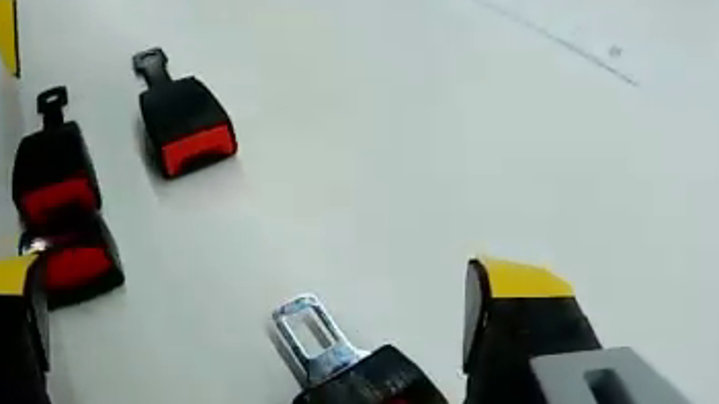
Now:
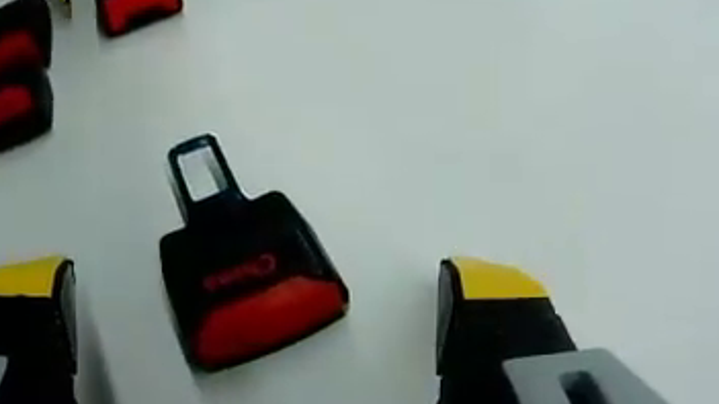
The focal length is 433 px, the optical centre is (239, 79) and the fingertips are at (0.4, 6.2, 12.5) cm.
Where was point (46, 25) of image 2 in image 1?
[80, 155]
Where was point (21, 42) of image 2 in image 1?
[75, 186]
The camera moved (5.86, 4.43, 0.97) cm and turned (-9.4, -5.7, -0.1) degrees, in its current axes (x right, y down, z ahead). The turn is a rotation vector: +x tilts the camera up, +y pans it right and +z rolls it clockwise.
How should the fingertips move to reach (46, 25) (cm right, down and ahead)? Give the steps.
Match in image 1: (80, 155)
Lens distortion: too large to triangulate
Estimated depth ≈ 26.7 cm
Right of the camera ≈ -12.9 cm
Down from the camera ≈ -3.6 cm
Offset = (right, down, depth) - fingertips = (-12.9, -3.6, 26.7) - (0.4, 6.2, 12.5) = (-13.3, -9.8, 14.2) cm
Would closing now pinch that exact spot? no
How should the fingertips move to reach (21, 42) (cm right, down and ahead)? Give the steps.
Match in image 1: (75, 186)
Lens distortion: too large to triangulate
Estimated depth ≈ 23.4 cm
Right of the camera ≈ -13.0 cm
Down from the camera ≈ -2.2 cm
Offset = (right, down, depth) - fingertips = (-13.0, -2.2, 23.4) - (0.4, 6.2, 12.5) = (-13.4, -8.4, 10.9) cm
Would closing now pinch that exact spot? no
